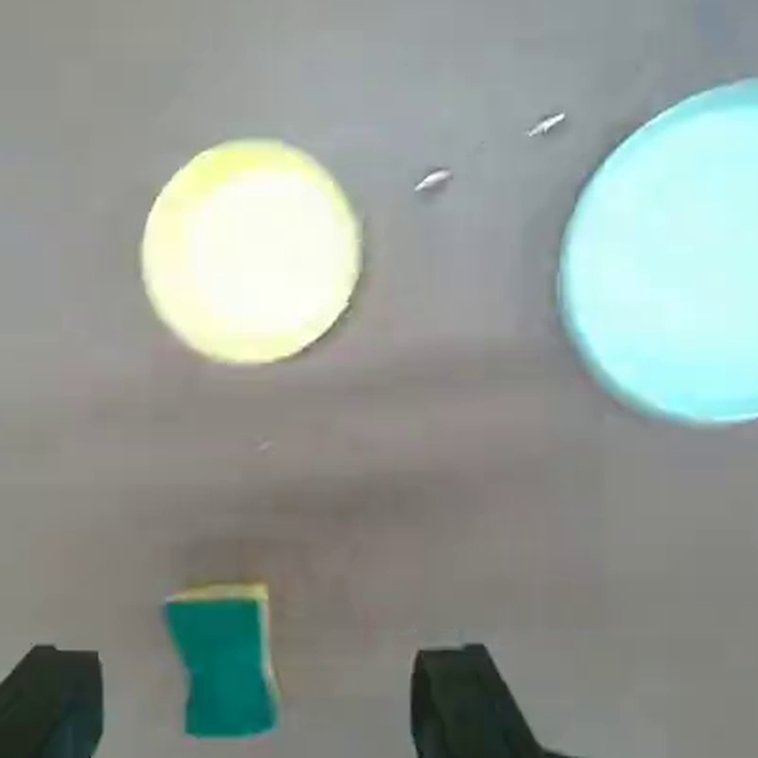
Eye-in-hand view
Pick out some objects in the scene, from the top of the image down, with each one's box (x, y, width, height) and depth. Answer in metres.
1. yellow plate: [142, 140, 219, 225]; 0.443 m
2. small white scrap: [414, 168, 38, 27]; 0.428 m
3. green yellow sponge: [164, 584, 116, 153]; 0.486 m

